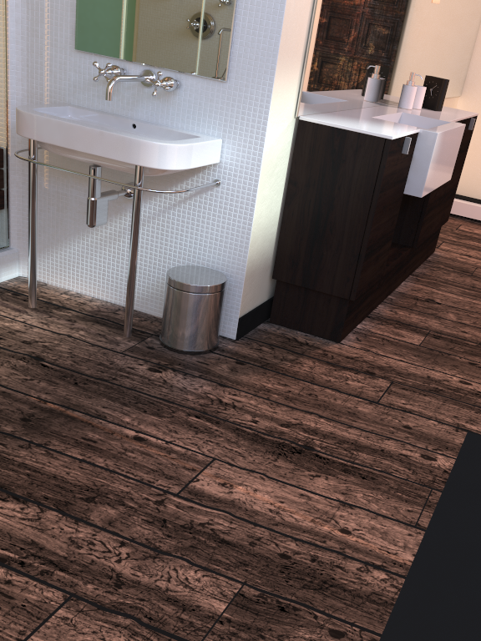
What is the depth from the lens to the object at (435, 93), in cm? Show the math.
Edge pixels: (437, 77), (430, 109)
True size across the line of sight ≈ 17.8 cm
Size in the image = √((437 − 430)² + (109 − 77)²) = 33 px
Focal length ≈ 740 px
Distance from the camera = focal length × true size / size in the image = 740 × 17.8 / 33 = 399.2 cm
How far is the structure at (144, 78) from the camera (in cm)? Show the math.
Edge pixels: (93, 77), (177, 87)
True size across the line of sight ≈ 28.4 cm
Size in the image = √((177 − 93)² + (87 − 77)²) = 85 px
Distance from the camera = focal length × true size / size in the image = 740 × 28.4 / 85 = 247.2 cm
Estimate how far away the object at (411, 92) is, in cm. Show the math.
Edge pixels: (414, 72), (406, 109)
True size across the line of sight ≈ 19.0 cm
Size in the image = √((414 − 406)² + (109 − 72)²) = 38 px
Distance from the camera = focal length × true size / size in the image = 740 × 19.0 / 38 = 370.0 cm
